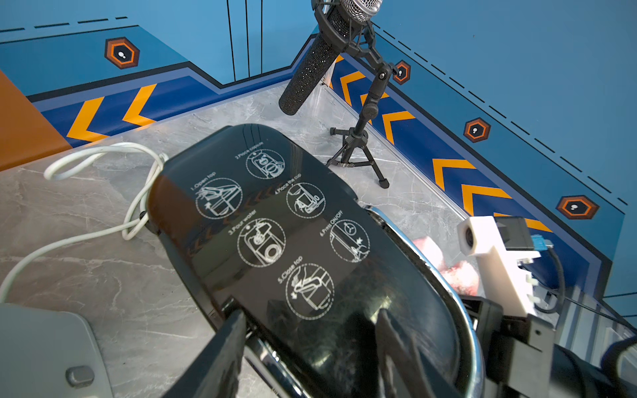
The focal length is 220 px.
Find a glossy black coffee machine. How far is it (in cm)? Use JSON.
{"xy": [277, 250], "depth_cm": 10.6}
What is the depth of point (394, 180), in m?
0.476
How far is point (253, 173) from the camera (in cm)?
12.9
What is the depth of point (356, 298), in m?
0.100
